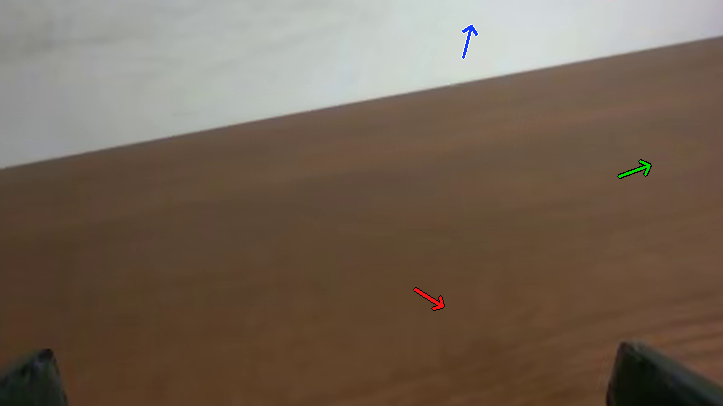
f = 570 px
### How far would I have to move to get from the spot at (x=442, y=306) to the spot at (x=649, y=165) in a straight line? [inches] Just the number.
9.4

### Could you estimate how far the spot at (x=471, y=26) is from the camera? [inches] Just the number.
24.4

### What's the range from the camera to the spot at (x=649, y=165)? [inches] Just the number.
18.4

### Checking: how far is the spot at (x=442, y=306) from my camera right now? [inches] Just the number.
13.9

